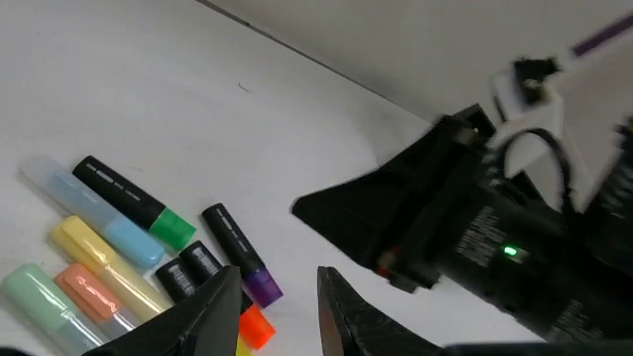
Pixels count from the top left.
How far are the pincers' tips from the purple-ended highlighter seen at (235, 244)?
A: 8.3 centimeters B: 13.9 centimeters C: 4.9 centimeters D: 23.2 centimeters
D: 23.2 centimeters
How far do I shift left or right to line up with the yellow-ended highlighter seen at (72, 235)?
A: left: 15.1 centimeters B: right: 15.1 centimeters
A: left: 15.1 centimeters
The green-ended highlighter seen at (143, 209): still ahead of the fingertips after they advance 7 centimeters in the direction they face?
A: Yes B: No
A: Yes
What is the projected distance from the fingertips to the yellow-ended highlighter seen at (72, 235) along the approach direction?
A: 5.1 centimeters B: 9.9 centimeters C: 2.6 centimeters
B: 9.9 centimeters
